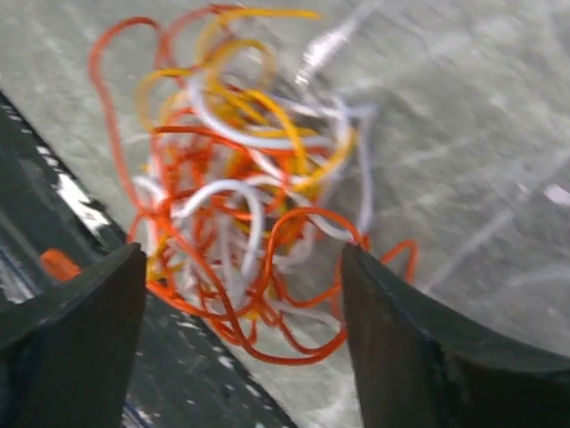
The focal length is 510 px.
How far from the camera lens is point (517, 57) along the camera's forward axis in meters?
0.152

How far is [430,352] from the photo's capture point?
76 mm

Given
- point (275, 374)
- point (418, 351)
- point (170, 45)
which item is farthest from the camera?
point (275, 374)

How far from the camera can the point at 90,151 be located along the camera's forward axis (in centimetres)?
21.6

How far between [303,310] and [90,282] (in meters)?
0.105

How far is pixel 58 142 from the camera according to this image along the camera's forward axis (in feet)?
0.723

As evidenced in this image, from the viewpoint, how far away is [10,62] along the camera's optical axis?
0.219 metres

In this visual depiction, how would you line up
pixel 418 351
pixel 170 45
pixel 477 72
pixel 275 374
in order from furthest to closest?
pixel 275 374
pixel 170 45
pixel 477 72
pixel 418 351

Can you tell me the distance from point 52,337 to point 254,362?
0.138m

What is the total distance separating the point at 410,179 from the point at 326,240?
1.48 inches

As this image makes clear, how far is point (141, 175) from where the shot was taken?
0.208 metres

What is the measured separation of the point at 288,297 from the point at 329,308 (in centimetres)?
1.6

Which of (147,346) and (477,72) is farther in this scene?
(147,346)

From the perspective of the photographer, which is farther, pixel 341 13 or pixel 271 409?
pixel 271 409

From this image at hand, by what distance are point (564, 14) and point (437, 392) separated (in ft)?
0.413

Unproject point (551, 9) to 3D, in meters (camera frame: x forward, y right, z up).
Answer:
(0.146, 0.077, 0.059)

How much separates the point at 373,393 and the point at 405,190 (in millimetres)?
81

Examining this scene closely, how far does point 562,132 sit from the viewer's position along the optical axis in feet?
0.503

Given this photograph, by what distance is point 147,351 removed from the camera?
9.06 inches

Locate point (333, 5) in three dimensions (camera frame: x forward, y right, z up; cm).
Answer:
(16.6, 1.6, 6.9)

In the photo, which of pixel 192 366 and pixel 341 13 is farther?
pixel 192 366

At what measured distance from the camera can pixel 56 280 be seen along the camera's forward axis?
0.239 meters

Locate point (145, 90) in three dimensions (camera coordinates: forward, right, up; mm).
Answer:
(199, -56, 49)
